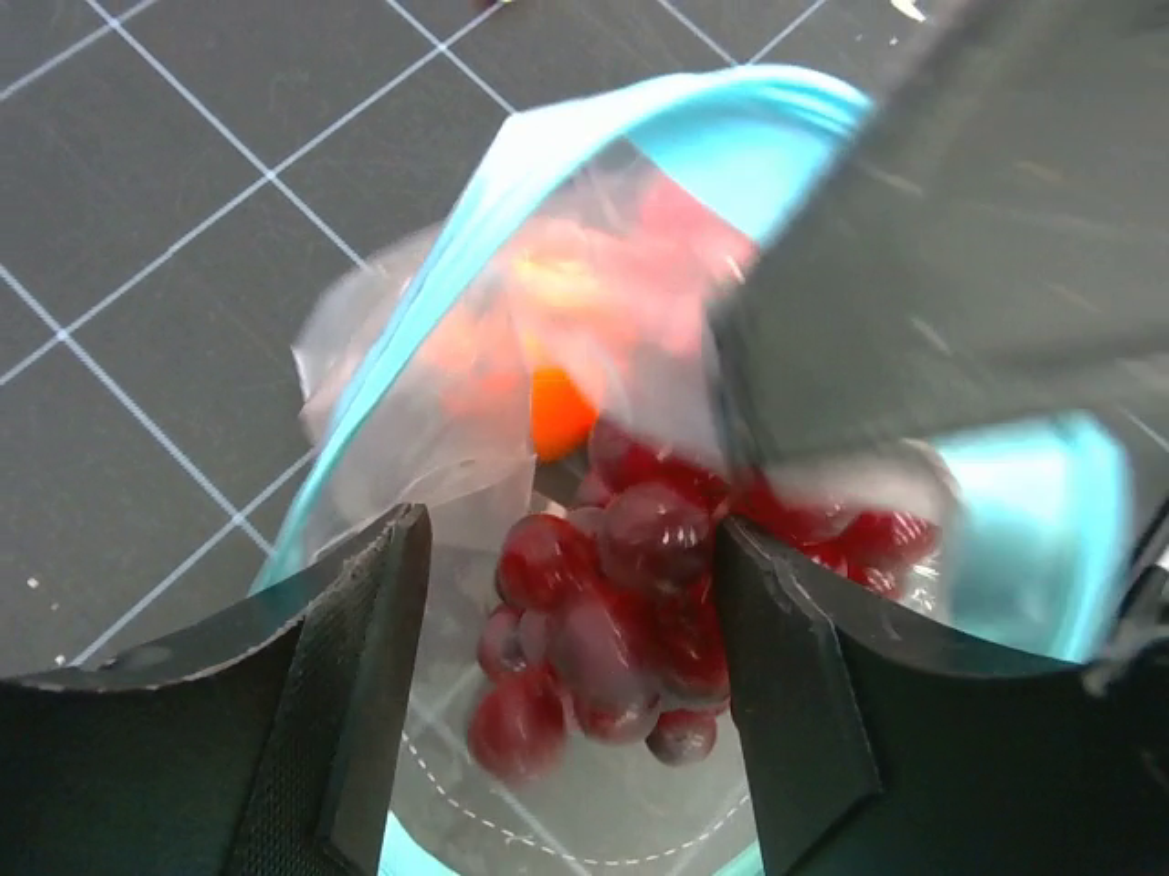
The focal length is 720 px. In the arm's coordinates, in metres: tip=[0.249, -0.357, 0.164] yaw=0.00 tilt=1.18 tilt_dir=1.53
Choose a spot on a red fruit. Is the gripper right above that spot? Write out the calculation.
Red fruit: pixel (680, 725)
Going straight down, the gripper lands at: (539, 593)
Gap right in the image ≈ 0.027 m
Gap up in the image ≈ -0.040 m
Image right, in the arm's axes = (cos(yaw), sin(yaw)) = (cos(0.00), sin(0.00)) = (1.000, 0.000)
Image up, in the arm's axes = (-sin(yaw), cos(yaw)) = (0.000, 1.000)
Move = gap right * image right + gap up * image up = 0.027 * (1.000, 0.000) + (-0.040) * (0.000, 1.000) = (0.027, -0.040) m
Target = tip + move = (0.249, -0.357) + (0.027, -0.040) = (0.276, -0.397) m
Distance to move = sqrt(0.027^2 + (-0.040)^2) = 0.048 m
Lined up (within 0.02 m)? 0.048 >= 0.02, so no
